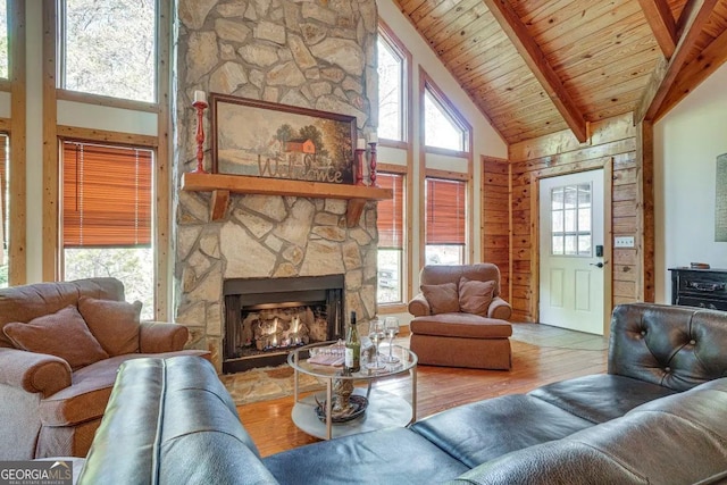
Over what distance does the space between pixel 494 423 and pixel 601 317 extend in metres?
4.09

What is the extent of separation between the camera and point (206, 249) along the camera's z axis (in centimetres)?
323

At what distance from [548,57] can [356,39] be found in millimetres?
2248

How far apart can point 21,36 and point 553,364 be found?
545cm

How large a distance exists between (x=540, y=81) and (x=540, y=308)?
117 inches

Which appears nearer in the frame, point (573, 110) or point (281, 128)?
point (281, 128)

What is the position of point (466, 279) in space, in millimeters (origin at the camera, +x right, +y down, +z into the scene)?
(1081, 394, 4172)

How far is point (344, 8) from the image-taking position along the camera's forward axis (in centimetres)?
388

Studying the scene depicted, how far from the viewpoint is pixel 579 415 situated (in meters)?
1.59

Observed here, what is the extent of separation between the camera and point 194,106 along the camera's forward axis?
299 centimetres

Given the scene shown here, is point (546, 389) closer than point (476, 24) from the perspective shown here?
Yes

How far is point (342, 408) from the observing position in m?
2.33

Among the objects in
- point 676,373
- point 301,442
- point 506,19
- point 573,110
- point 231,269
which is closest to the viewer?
point 676,373

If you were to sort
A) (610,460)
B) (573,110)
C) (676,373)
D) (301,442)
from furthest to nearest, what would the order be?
(573,110)
(301,442)
(676,373)
(610,460)

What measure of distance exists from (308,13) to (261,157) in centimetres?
149

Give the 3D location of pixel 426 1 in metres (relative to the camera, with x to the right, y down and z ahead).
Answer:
(0.76, -2.90, 4.78)

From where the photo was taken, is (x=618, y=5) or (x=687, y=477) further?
(x=618, y=5)

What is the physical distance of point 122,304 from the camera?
261 centimetres

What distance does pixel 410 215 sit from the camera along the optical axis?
5074 mm

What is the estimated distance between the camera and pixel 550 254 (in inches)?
213

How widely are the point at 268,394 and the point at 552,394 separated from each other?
2005 millimetres

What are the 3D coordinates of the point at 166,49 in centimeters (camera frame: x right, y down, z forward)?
(-188, -184, 379)

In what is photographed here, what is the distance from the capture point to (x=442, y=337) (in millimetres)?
3635
